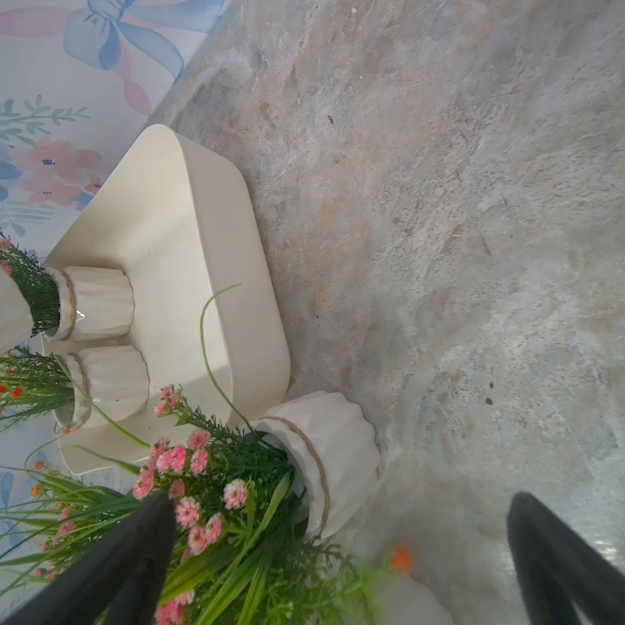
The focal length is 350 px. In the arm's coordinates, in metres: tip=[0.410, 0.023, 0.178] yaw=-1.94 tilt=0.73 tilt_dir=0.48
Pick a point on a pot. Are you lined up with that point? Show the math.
Pot: pixel (317, 426)
Spot straight below the gripper: (488, 392)
Offset right in the picture ≈ -0.104 m
Offset up in the picture ≈ -0.026 m
Picture right, in the arm's axes = (cos(yaw), sin(yaw)) = (cos(-1.94), sin(-1.94)) = (-0.361, -0.933)
Picture up, in the arm's axes = (-sin(yaw), cos(yaw)) = (0.933, -0.361)
Move = offset right · picture right + offset up · picture up = -0.104 · (-0.361, -0.933) + (-0.026) · (0.933, -0.361) = (0.013, 0.106) m
Target = tip + move = (0.410, 0.023) + (0.013, 0.106) = (0.423, 0.129) m
Length of the move = √(0.013² + 0.106²) = 0.107 m
Lined up (within 0.02 m)? 0.107 ≥ 0.02, so no
